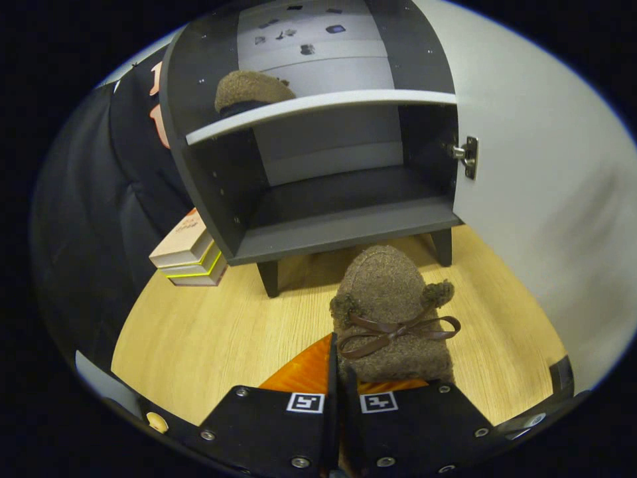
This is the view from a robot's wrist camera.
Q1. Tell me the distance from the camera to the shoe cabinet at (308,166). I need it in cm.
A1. 48.9cm

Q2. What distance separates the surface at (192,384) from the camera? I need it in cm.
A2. 22.5cm

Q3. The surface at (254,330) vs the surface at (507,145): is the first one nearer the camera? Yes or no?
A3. no

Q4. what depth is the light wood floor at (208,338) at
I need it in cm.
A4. 30.9cm

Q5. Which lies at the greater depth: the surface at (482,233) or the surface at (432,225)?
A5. the surface at (432,225)

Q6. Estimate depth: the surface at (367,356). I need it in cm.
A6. 9.3cm

